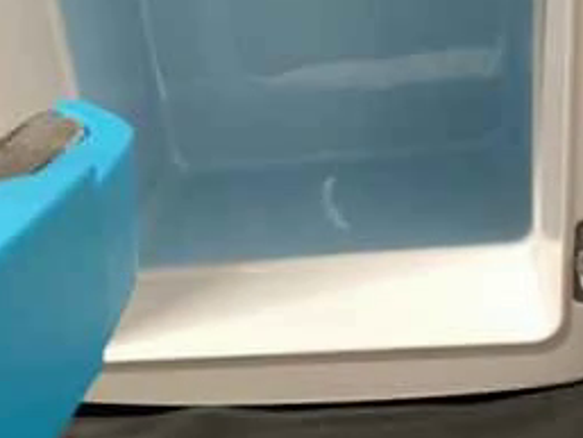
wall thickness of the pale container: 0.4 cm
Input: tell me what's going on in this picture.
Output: the camera is looking down into an open, pale container with a rounded rim, and its inside looks bluish in the upper part. a bright blue piece with a greyish pad comes in from the left edge, probably part of the gripper. there's a dark surface along the bottom of the view.
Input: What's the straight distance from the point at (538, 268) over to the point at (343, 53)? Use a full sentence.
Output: A straight line from the point at (538, 268) to the point at (343, 53) would be 187 mm long.
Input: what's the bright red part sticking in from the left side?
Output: it's bright blue, not red; it looks like part of the gripper.
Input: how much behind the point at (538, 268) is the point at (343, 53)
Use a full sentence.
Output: Compared with the point at (538, 268), the point at (343, 53) is farther from the lens by 130 mm.
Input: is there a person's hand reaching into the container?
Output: no, there's no hand in view.
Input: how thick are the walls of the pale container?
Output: 0.4 cm
